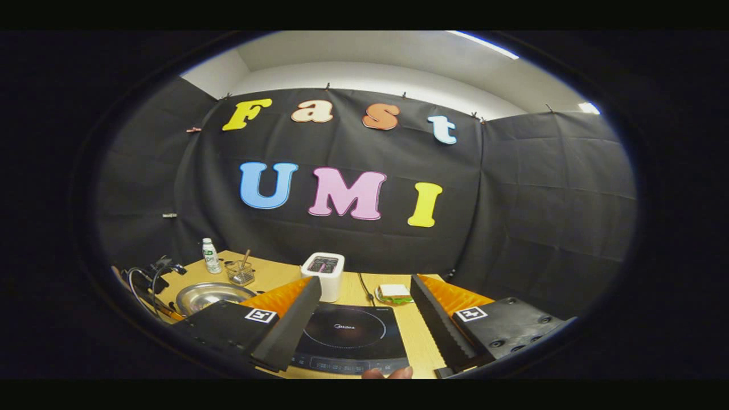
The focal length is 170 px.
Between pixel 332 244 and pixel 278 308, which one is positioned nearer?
pixel 278 308

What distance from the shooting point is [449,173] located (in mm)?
875

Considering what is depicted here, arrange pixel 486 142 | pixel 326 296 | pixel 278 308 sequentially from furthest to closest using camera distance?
pixel 486 142 > pixel 326 296 > pixel 278 308

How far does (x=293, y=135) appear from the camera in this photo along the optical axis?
81.1 centimetres

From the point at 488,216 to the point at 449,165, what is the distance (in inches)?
17.00

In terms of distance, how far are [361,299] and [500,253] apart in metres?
0.85

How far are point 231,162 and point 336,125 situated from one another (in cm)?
67.8

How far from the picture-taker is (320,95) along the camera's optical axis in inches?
30.04

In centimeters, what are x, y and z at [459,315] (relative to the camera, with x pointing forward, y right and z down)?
(6.4, 5.0, 5.8)

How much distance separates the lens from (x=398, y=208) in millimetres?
893

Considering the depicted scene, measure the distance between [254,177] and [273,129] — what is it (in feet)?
1.14

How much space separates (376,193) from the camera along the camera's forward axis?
874 mm

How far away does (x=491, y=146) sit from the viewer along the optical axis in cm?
77.7

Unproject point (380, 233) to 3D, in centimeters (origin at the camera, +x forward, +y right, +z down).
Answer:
(91.3, 8.3, 8.7)

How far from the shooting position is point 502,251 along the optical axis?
74.6cm

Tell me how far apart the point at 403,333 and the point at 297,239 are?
77.2 cm

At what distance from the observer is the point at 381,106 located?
789 mm

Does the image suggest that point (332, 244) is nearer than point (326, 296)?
No

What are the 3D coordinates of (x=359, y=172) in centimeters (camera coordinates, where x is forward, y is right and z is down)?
(85.6, -3.0, -26.9)

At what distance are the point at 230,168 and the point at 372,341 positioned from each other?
3.741 ft

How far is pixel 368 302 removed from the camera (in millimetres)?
555

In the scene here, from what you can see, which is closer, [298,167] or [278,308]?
[278,308]

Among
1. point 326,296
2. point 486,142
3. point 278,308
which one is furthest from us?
point 486,142
